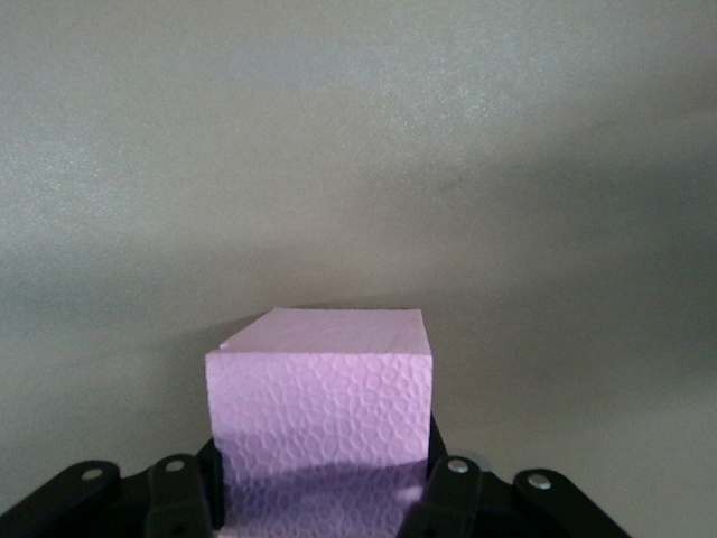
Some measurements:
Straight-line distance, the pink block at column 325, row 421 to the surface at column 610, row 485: 17 centimeters.
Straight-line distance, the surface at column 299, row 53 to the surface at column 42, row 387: 16 centimeters.
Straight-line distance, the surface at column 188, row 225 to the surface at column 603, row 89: 17 centimeters.
